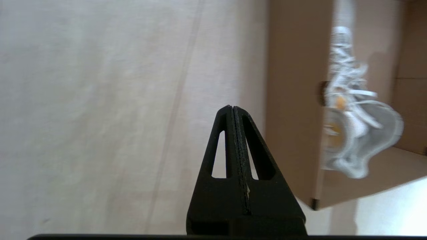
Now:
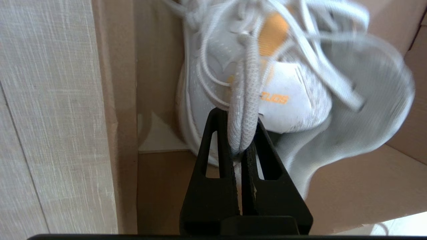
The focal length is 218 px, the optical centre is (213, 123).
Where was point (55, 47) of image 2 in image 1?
[222, 91]
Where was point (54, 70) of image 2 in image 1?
[215, 102]
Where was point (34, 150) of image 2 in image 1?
[184, 146]
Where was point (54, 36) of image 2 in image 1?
[224, 86]
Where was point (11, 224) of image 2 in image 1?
[151, 194]
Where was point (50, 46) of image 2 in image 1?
[220, 90]
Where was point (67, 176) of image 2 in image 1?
[191, 168]
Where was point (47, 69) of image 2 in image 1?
[212, 101]
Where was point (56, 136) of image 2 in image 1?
[197, 140]
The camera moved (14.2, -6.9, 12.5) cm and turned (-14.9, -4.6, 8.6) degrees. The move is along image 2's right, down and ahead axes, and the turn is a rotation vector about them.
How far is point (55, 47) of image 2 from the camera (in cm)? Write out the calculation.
In image 1: (222, 91)
Lens distortion: small
Corrected for the turn = (222, 91) rotated by (14.9, 4.6, -8.6) degrees = (231, 27)
Parallax in x = 231 - 55 = 176 px
Pixels from centre = 231 - 213 = 18 px
Depth = (focal length * move right - pixels from centre * move ahead) / parallax = (218 * 14.2 - 18 * 12.5) / 176 = (3095.6 - 225) / 176 = 2870.6 / 176 = 16.3 cm
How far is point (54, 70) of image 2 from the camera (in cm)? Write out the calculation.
In image 1: (215, 102)
Lens distortion: small
Corrected for the turn = (215, 102) rotated by (14.9, 4.6, -8.6) degrees = (225, 40)
Parallax in x = 225 - 54 = 171 px
Pixels from centre = 225 - 213 = 12 px
Depth = (focal length * move right - pixels from centre * move ahead) / parallax = (218 * 14.2 - 12 * 12.5) / 171 = (3095.6 - 150) / 171 = 2945.6 / 171 = 17.2 cm
